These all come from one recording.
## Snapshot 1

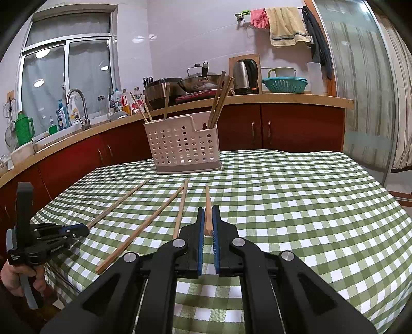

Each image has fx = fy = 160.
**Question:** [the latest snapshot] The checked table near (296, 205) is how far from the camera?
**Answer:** 8.9 inches

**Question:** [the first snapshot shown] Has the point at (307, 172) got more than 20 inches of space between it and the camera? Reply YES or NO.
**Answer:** NO

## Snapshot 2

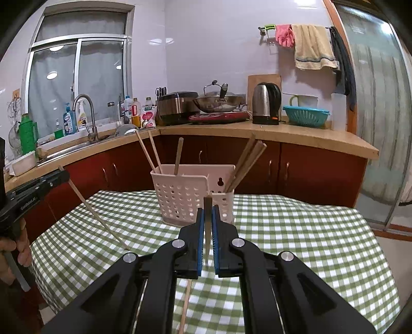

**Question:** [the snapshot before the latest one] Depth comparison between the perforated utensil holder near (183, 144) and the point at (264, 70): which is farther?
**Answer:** The point at (264, 70)

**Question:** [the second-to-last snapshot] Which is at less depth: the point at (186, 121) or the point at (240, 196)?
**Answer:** The point at (240, 196)

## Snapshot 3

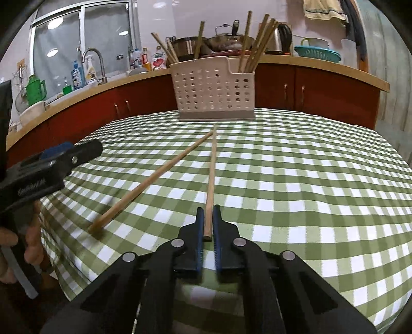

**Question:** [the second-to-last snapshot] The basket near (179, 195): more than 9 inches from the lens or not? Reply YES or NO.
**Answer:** YES

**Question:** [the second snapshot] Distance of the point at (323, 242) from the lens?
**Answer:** 10.5 inches

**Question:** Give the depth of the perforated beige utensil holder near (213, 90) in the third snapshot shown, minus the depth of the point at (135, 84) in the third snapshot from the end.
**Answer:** -41.9 inches

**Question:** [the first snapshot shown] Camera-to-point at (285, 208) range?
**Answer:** 9.0 inches

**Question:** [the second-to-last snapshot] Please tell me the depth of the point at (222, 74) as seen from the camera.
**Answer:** 45.0 inches

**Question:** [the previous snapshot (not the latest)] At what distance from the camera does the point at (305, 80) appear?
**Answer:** 30.9 inches

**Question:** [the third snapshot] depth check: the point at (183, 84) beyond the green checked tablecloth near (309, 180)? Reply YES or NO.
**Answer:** YES

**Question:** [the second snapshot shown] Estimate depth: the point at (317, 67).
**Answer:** 25.2 inches

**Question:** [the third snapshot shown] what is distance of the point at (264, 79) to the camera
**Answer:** 21.7 inches

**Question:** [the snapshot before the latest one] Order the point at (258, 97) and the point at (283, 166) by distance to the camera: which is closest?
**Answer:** The point at (283, 166)

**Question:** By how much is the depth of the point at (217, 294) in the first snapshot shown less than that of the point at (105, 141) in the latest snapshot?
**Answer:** 9.0 inches

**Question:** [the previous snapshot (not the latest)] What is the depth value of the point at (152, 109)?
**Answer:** 45.9 inches

